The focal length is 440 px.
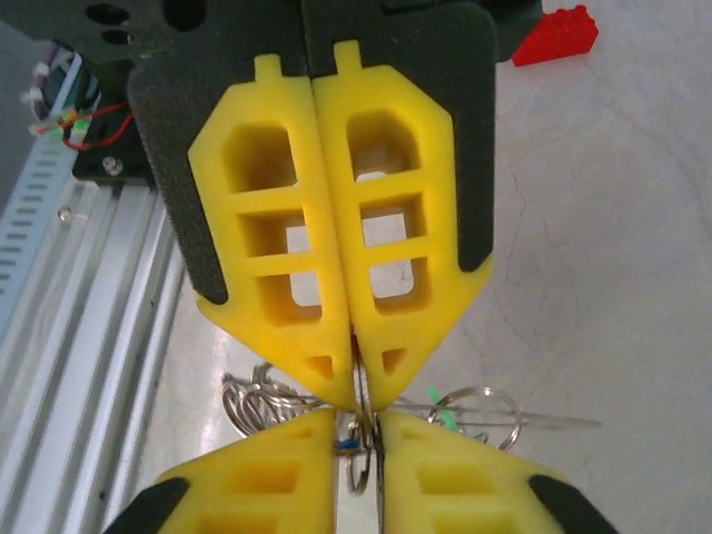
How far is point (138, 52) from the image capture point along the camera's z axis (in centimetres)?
8.0

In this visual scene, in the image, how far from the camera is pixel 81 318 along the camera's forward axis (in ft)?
0.967

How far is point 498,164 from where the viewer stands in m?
0.321

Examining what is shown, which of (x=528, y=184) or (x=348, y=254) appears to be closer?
(x=348, y=254)

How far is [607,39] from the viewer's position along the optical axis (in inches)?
14.27

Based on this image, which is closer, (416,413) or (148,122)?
(148,122)

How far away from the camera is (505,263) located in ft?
0.951

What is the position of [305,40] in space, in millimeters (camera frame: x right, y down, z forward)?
(-7, -33, 62)

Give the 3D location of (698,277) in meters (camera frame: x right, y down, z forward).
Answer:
(0.222, 0.006, 0.277)

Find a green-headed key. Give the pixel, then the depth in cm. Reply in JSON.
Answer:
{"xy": [442, 405], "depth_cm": 25.2}

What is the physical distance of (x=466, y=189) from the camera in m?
0.070

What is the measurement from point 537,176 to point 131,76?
0.996 ft

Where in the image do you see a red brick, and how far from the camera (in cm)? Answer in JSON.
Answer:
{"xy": [556, 36], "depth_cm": 34.2}

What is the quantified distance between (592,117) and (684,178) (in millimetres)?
78

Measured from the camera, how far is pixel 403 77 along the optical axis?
6.4cm

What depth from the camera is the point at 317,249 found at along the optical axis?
7.3 centimetres

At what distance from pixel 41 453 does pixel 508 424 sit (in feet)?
0.912

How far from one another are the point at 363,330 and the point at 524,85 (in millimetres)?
342
